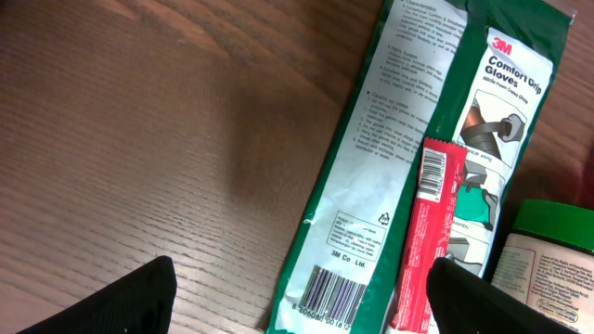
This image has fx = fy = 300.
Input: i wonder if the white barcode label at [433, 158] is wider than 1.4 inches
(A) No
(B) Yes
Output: (A) No
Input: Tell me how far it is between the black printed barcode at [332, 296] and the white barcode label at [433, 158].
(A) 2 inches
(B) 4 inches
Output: (B) 4 inches
